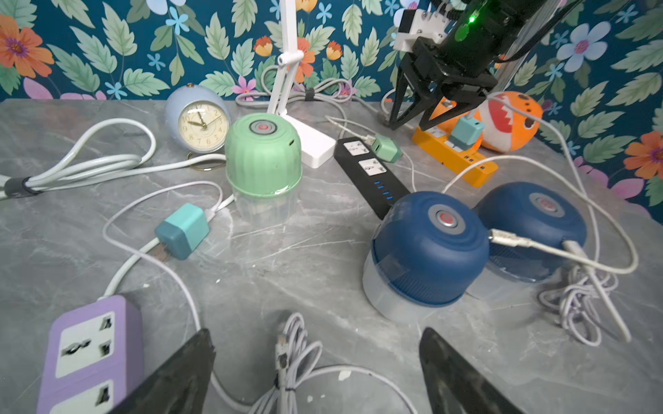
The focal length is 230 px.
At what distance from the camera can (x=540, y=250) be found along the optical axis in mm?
189

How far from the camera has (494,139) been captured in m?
0.470

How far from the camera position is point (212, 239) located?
0.281 meters

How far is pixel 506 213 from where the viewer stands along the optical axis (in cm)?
21.6

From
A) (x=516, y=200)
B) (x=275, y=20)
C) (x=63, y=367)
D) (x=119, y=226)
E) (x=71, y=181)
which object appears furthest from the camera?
(x=275, y=20)

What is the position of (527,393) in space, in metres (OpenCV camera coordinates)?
(0.194, 0.162, 0.216)

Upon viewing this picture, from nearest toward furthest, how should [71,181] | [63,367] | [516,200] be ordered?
[63,367]
[516,200]
[71,181]

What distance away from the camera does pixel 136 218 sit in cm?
28.7

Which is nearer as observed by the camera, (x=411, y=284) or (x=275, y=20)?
(x=411, y=284)

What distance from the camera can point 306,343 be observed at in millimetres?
213

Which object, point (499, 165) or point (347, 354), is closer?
point (347, 354)

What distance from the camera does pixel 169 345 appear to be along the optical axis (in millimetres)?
205

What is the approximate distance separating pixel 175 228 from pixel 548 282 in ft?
1.492

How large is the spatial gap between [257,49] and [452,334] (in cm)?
56.6

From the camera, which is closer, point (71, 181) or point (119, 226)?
point (119, 226)

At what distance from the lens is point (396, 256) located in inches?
7.54

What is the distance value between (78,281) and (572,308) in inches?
21.02

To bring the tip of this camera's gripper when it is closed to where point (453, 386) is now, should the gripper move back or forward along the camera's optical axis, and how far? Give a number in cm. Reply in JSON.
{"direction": "back", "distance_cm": 2.3}

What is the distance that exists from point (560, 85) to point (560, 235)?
62.5 cm

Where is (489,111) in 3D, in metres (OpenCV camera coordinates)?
(0.338, -0.182, 0.462)

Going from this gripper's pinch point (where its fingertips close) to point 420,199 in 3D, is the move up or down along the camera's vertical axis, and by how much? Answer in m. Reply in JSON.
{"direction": "up", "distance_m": 0.057}

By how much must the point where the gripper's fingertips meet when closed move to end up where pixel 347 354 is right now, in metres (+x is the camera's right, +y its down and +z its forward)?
(0.025, 0.079, 0.124)

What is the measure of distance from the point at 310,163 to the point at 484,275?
278mm

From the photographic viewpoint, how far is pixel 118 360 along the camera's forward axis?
0.170 meters

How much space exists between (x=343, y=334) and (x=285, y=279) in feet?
0.265

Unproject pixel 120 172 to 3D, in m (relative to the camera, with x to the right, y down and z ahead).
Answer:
(-0.284, -0.048, 0.329)

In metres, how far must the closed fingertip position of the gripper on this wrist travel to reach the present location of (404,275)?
0.119
